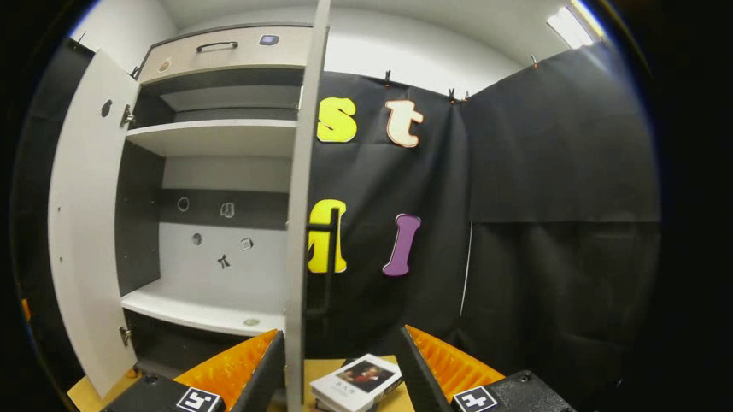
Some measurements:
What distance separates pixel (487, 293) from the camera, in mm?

I'd say 1023 mm.

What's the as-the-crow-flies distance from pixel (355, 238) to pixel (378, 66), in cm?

Approximately 106 cm.

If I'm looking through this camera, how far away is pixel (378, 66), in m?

Roughly 1.20 m.

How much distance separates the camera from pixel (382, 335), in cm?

That's 106 cm.

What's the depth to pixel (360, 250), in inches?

I'd say 42 in.

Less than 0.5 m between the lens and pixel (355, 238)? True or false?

False

